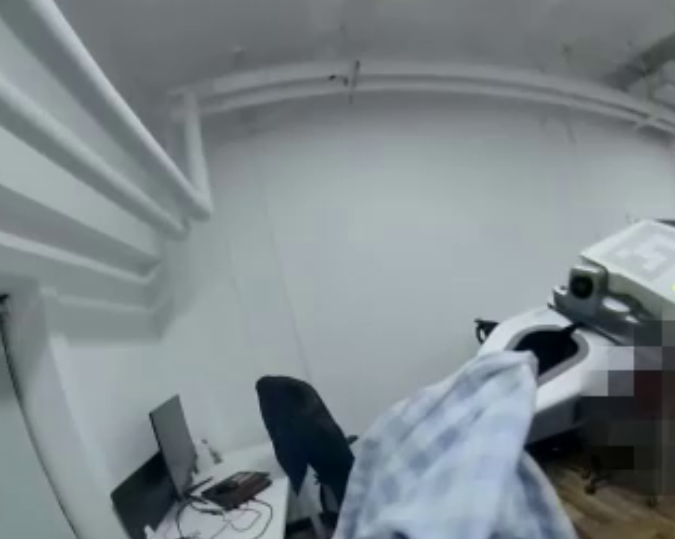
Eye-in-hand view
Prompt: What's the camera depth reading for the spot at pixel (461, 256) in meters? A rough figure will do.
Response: ~2.2 meters

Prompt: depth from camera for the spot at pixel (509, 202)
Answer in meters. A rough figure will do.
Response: ~2.4 meters

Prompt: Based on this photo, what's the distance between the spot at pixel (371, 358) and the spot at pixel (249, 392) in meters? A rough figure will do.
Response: ~0.8 meters

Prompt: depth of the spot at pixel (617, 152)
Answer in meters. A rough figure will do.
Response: ~2.6 meters

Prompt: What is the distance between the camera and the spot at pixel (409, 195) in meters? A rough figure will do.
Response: ~2.3 meters

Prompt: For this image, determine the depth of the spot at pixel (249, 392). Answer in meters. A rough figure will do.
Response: ~2.0 meters

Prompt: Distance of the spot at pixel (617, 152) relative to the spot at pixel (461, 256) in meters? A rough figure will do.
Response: ~2.2 meters

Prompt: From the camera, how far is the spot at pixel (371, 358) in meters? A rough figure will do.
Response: ~2.1 meters

